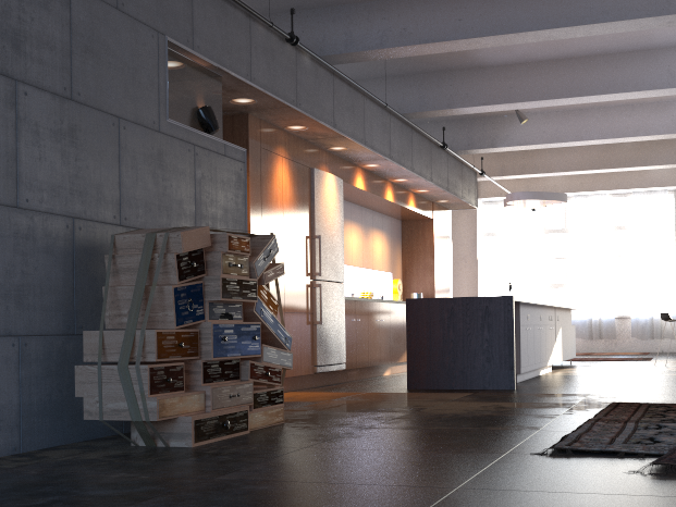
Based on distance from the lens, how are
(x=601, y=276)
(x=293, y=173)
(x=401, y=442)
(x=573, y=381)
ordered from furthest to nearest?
(x=601, y=276)
(x=573, y=381)
(x=293, y=173)
(x=401, y=442)

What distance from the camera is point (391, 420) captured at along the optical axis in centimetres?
666

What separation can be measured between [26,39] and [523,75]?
8.02 meters

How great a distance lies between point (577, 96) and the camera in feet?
39.5

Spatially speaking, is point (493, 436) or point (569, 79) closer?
point (493, 436)

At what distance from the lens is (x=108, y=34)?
6213mm

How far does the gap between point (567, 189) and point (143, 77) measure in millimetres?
15269

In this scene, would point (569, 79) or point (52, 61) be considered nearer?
point (52, 61)

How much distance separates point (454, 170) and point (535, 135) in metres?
1.35

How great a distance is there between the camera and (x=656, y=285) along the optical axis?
22247 millimetres

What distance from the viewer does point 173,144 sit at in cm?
692

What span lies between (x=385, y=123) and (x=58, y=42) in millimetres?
6509

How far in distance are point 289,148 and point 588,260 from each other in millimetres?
14368

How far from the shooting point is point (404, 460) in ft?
15.1

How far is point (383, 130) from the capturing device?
11738mm

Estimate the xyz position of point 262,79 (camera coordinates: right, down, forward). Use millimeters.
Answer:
(-648, -1489, 8439)

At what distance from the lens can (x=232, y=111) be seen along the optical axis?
30.2 ft

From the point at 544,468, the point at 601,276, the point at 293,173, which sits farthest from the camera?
the point at 601,276

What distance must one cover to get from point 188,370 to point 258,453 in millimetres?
933

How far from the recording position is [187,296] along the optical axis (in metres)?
5.61

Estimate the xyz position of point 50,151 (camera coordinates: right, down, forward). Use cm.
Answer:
(-164, -58, 558)

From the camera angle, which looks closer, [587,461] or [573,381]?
[587,461]

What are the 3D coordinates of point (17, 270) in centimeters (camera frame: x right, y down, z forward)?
(-173, 9, 525)
